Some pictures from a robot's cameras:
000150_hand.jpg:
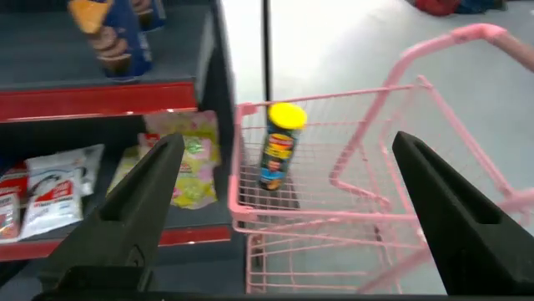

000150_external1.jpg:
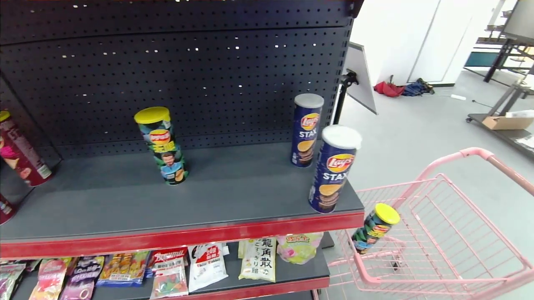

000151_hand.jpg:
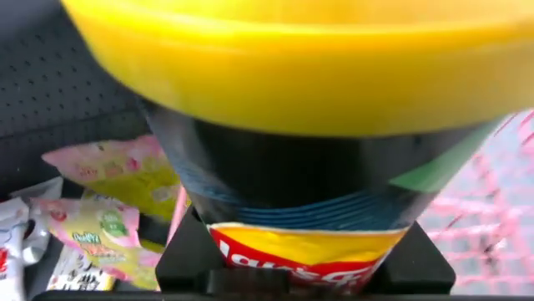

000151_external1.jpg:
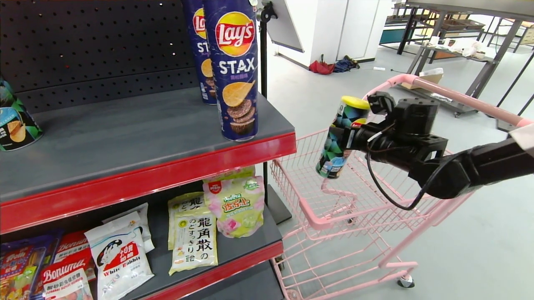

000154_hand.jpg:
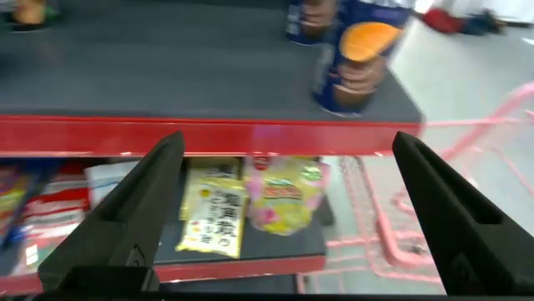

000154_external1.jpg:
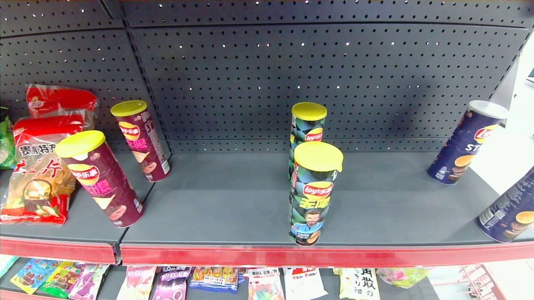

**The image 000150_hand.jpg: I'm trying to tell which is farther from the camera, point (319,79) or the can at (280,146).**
Of point (319,79) and the can at (280,146), the one farther from the camera is point (319,79).

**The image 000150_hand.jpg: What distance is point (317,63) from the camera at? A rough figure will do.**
The camera is separated from point (317,63) by 2.2 m.

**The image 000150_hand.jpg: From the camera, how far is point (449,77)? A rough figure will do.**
The camera sees point (449,77) at a depth of 2.1 m.

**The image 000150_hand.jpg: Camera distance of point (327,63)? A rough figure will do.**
Along the camera's viewing axis, point (327,63) is 2.2 m out.

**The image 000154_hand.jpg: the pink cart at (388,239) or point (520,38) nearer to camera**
Of the pink cart at (388,239) and point (520,38), the one in front from the camera's view is the pink cart at (388,239).

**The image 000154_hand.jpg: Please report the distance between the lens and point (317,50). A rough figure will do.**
The distance between the camera and point (317,50) comes out to 0.4 m.

